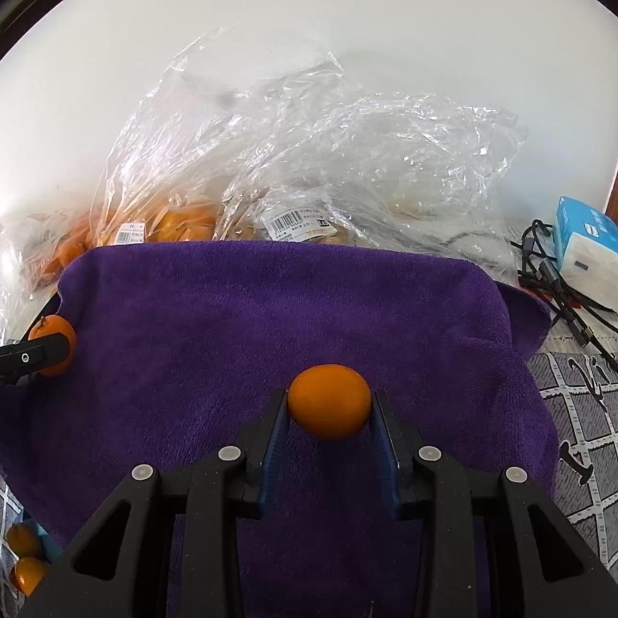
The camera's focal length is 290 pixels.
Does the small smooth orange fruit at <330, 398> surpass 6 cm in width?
no
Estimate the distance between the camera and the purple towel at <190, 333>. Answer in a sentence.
Relative to the camera, the purple towel at <190, 333> sits at a depth of 17.6 cm.
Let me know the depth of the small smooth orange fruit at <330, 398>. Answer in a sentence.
The small smooth orange fruit at <330, 398> is at a depth of 10.3 cm.
